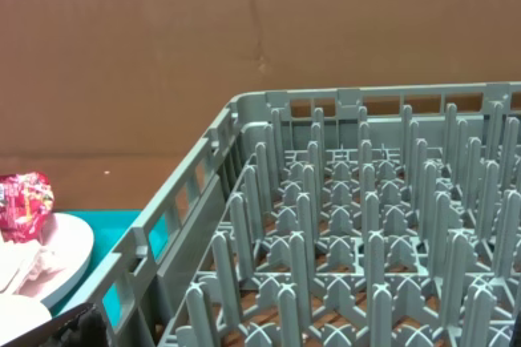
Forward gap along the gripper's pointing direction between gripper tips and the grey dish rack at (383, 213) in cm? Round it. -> 33 centimetres
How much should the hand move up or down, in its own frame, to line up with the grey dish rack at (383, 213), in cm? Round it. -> 16 centimetres down
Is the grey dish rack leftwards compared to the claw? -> no
